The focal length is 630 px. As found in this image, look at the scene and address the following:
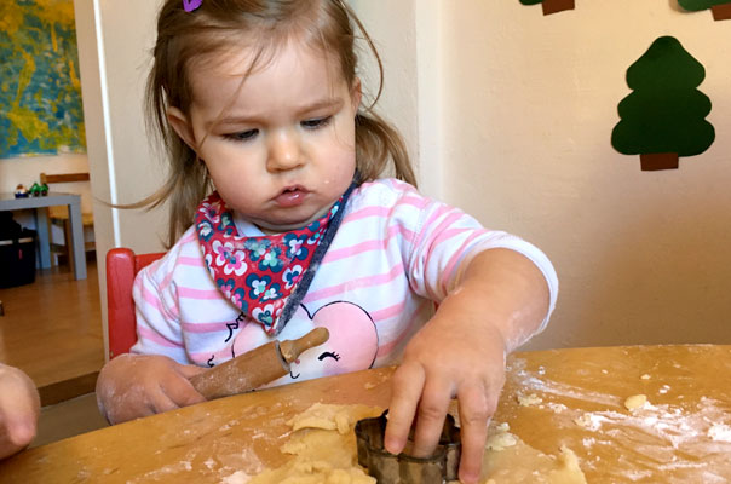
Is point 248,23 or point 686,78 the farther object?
point 686,78

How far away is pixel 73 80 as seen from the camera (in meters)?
5.31

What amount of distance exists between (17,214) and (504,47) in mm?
5044

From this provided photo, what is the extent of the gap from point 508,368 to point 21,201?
456 cm

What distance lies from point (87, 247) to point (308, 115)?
521 cm

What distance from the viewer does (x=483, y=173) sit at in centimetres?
154

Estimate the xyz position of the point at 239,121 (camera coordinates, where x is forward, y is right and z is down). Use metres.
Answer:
(0.76, -0.15, -0.15)

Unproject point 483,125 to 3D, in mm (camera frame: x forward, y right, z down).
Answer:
(1521, 285, -282)

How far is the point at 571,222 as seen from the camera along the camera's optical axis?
1.40 meters

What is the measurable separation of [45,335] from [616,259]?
2.76 metres

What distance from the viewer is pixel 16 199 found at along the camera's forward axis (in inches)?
177

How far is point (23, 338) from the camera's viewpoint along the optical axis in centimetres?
304

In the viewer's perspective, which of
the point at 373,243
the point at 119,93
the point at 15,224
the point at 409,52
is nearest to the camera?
the point at 373,243

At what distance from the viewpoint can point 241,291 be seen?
0.89m

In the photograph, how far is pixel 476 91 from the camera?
5.00 ft

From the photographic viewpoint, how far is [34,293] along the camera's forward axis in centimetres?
421

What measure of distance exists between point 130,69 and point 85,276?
9.88ft

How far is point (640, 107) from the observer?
4.13 feet

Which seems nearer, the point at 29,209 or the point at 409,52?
the point at 409,52

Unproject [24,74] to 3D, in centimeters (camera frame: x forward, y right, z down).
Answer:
(510, -276, -136)

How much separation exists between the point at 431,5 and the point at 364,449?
1304 mm

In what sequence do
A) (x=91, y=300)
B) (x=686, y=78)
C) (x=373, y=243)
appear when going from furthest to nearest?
(x=91, y=300) > (x=686, y=78) > (x=373, y=243)
